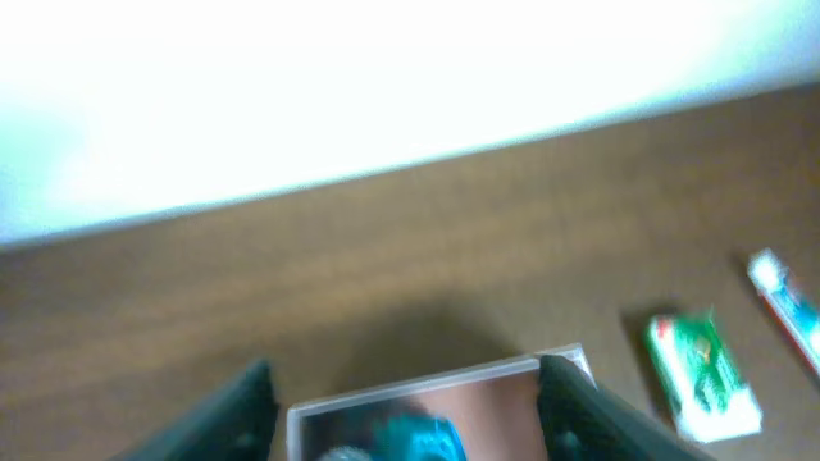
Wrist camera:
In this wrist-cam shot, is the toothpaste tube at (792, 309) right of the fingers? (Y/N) Y
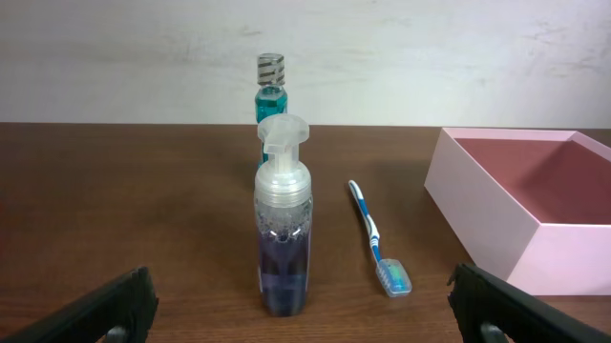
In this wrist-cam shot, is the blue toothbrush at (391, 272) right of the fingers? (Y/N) Y
